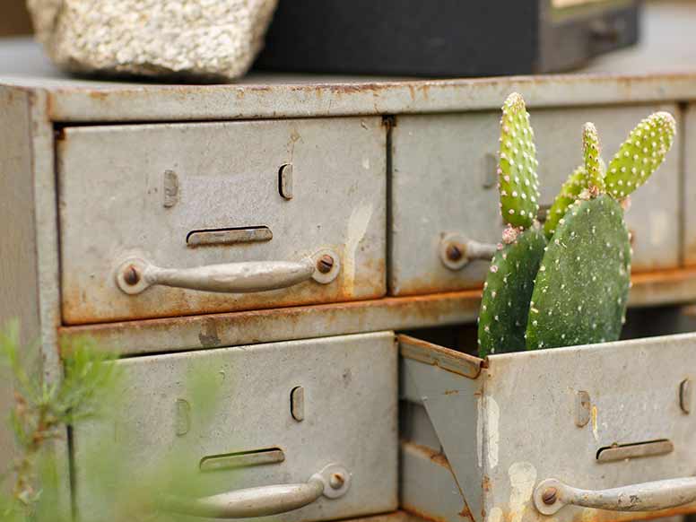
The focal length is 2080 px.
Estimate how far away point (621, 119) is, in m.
1.22
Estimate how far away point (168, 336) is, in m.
1.09
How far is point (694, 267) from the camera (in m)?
1.27
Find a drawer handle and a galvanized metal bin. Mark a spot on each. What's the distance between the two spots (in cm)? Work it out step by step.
Drawer handle: pixel (230, 274), depth ≈ 107.3 cm
Galvanized metal bin: pixel (587, 428), depth ≈ 110.7 cm
Gap across the image ≈ 20.4 cm
Depth gap = 110.7 − 107.3 = 3.4 cm
Distance = √(gap across the image² + depth gap²) = √(20.4² + 3.4²) = 20.7 cm
